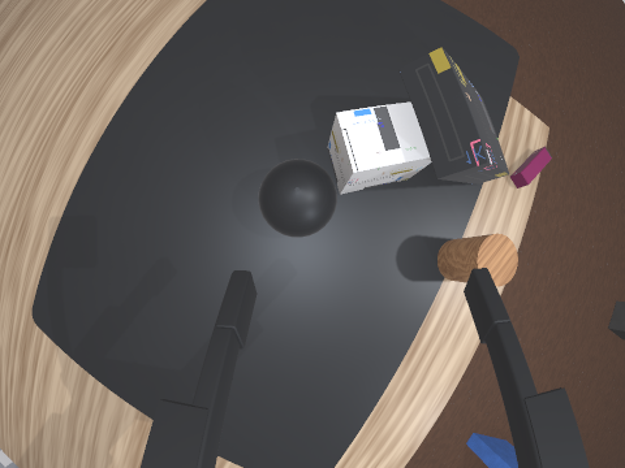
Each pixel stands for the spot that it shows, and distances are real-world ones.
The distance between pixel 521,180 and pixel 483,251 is 5 inches.
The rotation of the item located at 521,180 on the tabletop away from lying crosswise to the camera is 38 deg.
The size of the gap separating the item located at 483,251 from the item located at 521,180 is 3 inches.
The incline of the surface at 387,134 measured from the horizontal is 0 deg.
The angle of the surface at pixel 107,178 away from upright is 90 deg.
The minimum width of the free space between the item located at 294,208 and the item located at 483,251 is 4 inches.
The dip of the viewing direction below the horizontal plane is 85 deg.
